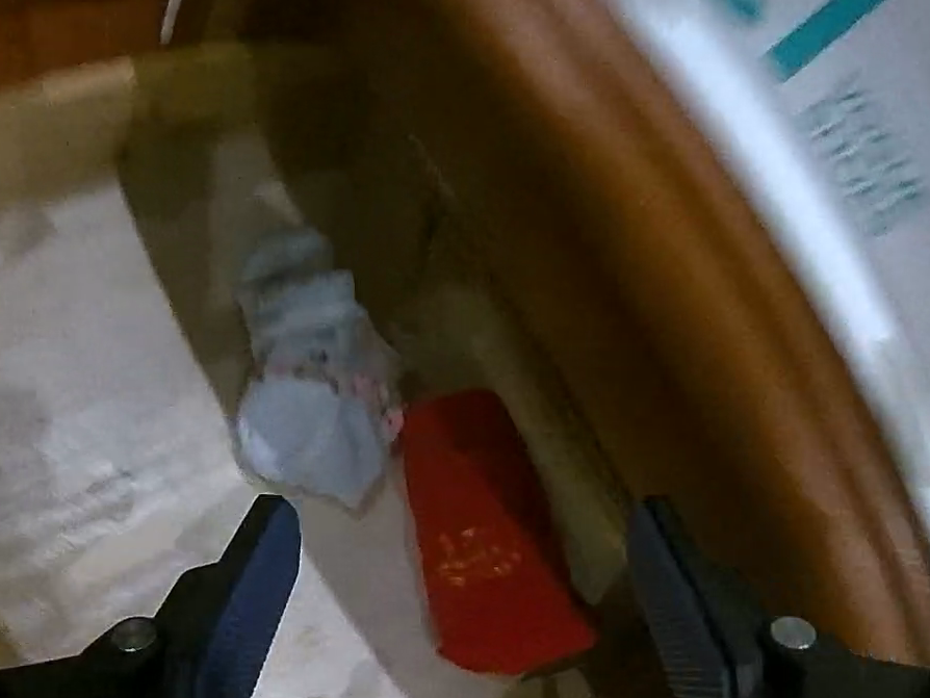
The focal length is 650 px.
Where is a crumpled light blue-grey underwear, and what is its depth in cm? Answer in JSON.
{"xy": [314, 405], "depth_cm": 24.6}
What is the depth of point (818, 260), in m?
0.10
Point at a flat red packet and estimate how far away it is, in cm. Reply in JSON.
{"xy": [491, 550], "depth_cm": 25.4}
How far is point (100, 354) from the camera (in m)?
0.23
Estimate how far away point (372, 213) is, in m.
0.34
